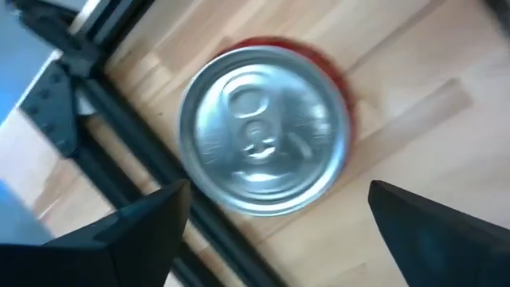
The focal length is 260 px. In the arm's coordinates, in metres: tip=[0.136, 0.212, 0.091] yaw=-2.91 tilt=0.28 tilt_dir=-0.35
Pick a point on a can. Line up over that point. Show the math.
Can: at (264, 119)
Where the gripper would land: (297, 151)
Gap right in the image ≈ -0.024 m
Gap up in the image ≈ 0.022 m
Image right, in the arm's axes = (cos(yaw), sin(yaw)) = (cos(-2.91), sin(-2.91)) = (-0.973, -0.230)
Image up, in the arm's axes = (-sin(yaw), cos(yaw)) = (0.230, -0.973)
Move = gap right · image right + gap up · image up = -0.024 · (-0.973, -0.230) + 0.022 · (0.230, -0.973) = (0.028, -0.016) m
New position = tip + move = (0.136, 0.212) + (0.028, -0.016) = (0.164, 0.196) m
Length of the move = √(0.028² + (-0.016)²) = 0.032 m
Lined up before the move (within 0.02 m)? 0.032 ≥ 0.02, so no
